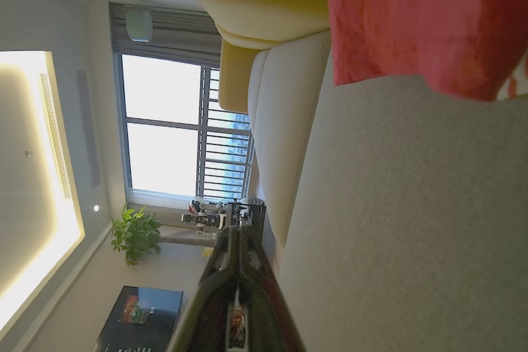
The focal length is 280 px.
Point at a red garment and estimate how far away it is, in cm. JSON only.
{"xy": [455, 35], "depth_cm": 8.3}
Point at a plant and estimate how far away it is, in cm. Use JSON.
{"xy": [136, 234], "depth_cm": 370.3}
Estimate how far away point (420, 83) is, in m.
0.168
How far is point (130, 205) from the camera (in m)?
4.578
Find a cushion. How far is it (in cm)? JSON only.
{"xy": [282, 160], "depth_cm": 73.5}
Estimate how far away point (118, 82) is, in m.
3.623
